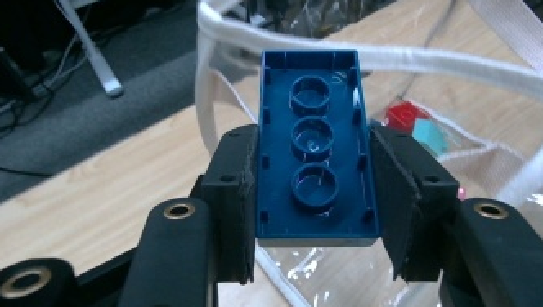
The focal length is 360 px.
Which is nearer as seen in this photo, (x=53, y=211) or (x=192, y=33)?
(x=53, y=211)

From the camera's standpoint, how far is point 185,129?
419 millimetres

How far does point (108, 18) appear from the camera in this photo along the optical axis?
6.398 ft

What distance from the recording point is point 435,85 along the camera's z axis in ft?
1.37

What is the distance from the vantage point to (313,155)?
10.6 cm

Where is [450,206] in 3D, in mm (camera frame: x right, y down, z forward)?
(40, 12, 77)

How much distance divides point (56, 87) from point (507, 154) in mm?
1940

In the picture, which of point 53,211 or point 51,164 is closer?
point 53,211

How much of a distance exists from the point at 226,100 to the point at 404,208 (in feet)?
0.48

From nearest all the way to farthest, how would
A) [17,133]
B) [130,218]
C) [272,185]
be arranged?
[272,185], [130,218], [17,133]

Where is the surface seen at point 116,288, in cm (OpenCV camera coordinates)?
(-3.0, 2.6, 7.0)

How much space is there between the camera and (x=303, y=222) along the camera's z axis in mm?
99

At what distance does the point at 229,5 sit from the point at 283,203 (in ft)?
0.40

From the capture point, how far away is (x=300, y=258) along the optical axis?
0.957 ft

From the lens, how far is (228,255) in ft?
0.27

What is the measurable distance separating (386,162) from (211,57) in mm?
118

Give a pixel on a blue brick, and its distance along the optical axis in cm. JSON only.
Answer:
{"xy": [314, 164], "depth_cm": 10.4}

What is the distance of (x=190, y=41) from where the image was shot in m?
1.87
